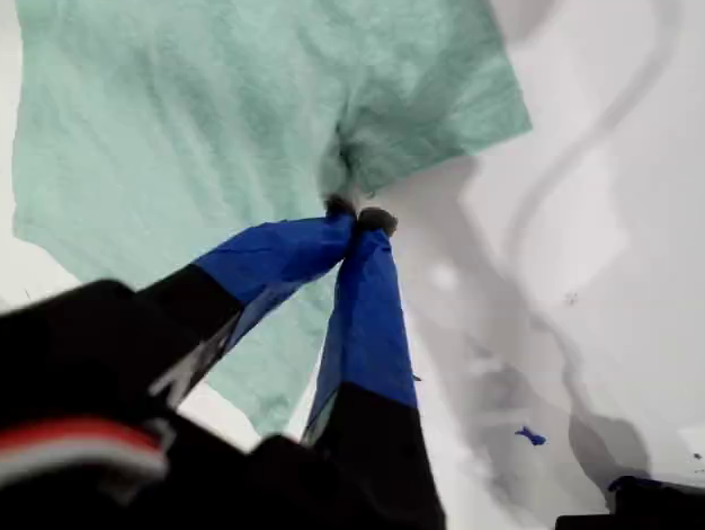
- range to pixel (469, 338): 29.2 centimeters
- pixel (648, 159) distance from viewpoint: 23.2 centimeters
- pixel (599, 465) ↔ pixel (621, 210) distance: 13.4 centimeters
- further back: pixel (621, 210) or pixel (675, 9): pixel (621, 210)
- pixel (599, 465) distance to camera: 28.8 centimeters
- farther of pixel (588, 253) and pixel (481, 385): pixel (481, 385)
